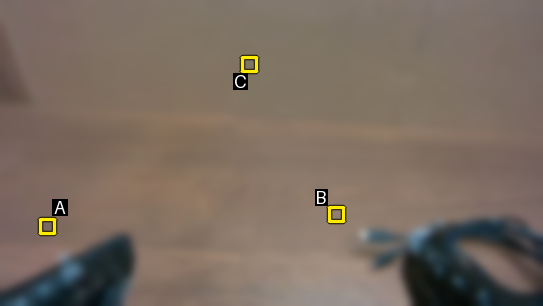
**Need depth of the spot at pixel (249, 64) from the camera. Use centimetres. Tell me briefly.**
Estimated at 56.2 cm.

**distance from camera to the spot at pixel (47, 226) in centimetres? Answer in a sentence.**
Its depth is about 31.2 cm.

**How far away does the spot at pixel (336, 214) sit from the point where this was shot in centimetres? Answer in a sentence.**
The spot at pixel (336, 214) sits about 36.0 cm away.

